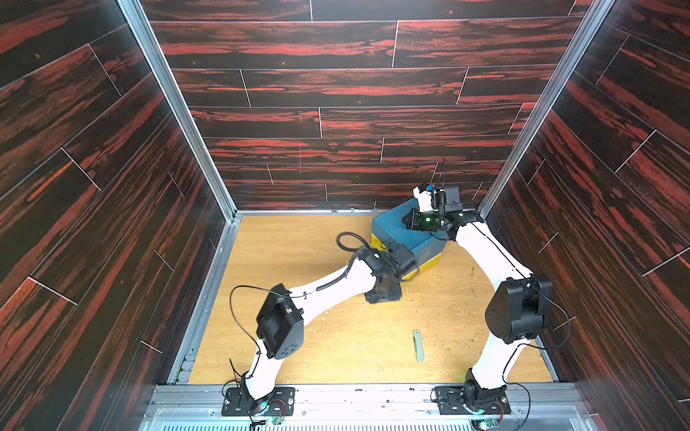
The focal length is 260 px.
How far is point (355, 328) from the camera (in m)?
0.90
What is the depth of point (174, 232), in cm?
86.8
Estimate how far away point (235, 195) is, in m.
1.20
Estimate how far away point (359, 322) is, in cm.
90.8
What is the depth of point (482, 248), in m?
0.57
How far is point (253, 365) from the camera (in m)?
0.60
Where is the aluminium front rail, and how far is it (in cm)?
(549, 405), 75.4 cm
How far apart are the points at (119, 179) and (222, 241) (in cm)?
55.8
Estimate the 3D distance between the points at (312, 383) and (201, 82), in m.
0.98
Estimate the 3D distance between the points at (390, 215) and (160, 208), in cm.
72.4
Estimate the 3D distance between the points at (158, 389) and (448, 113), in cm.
126.4
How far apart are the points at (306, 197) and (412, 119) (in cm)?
54.8
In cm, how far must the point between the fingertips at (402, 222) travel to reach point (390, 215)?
5.0
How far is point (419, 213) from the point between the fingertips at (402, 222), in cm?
10.6
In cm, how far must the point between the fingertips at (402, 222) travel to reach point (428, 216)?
13.8
